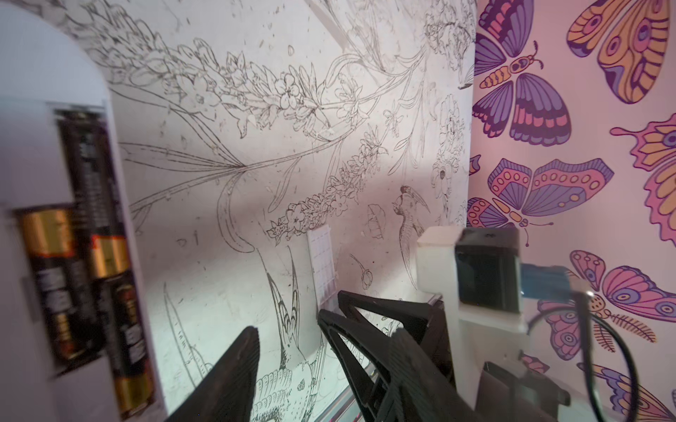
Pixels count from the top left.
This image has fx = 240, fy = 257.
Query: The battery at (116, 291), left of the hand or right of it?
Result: left
